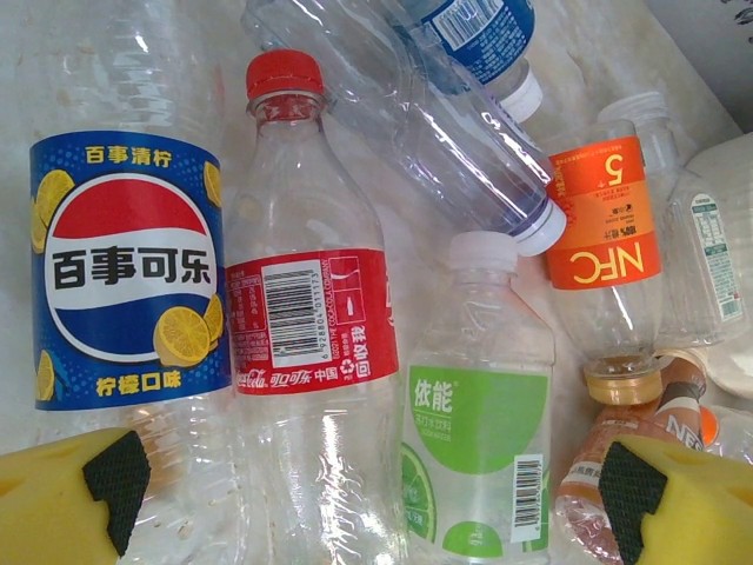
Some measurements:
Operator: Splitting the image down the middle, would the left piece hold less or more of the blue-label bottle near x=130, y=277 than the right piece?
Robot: More.
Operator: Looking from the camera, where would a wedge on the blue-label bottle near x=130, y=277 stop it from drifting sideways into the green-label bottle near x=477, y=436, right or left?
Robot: Right.
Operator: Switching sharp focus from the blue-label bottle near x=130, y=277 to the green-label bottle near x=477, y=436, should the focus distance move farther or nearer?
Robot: Farther.
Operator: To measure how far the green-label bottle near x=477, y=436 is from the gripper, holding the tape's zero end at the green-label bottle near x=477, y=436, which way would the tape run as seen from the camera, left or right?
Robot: Left.
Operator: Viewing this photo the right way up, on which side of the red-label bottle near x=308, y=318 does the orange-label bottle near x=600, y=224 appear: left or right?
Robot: Right.
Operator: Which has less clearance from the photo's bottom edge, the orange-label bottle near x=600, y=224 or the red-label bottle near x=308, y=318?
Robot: The red-label bottle.
